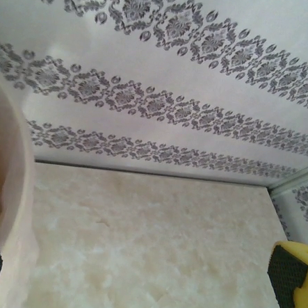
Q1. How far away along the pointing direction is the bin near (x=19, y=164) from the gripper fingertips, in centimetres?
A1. 9.6 cm or so.

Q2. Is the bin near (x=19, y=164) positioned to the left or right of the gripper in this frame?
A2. For the bin near (x=19, y=164), it's left.

